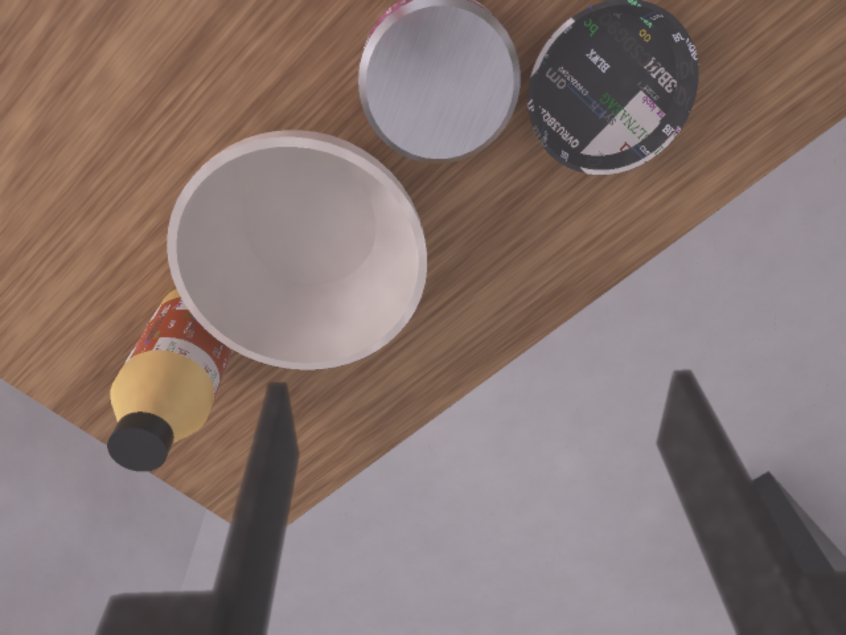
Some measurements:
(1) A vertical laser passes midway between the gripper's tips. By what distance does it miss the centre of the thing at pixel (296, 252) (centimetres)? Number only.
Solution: 11.3
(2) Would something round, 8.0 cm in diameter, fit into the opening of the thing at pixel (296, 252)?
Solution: Yes.
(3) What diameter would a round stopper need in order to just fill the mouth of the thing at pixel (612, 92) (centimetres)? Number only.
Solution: 8.9
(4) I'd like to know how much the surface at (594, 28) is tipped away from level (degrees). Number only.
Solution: 0
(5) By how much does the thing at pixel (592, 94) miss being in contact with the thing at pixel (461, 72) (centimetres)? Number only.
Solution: 0.8
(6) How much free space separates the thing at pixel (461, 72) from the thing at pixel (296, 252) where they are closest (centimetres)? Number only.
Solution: 1.0
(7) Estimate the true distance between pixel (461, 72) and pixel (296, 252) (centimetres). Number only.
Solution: 15.6
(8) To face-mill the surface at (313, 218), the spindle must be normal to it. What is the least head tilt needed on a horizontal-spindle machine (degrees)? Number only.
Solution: 90
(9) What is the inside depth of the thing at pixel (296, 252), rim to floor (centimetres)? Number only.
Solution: 5.4
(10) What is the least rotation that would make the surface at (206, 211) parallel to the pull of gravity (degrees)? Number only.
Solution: 29
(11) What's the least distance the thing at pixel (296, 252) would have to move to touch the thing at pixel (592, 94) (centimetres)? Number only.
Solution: 8.1
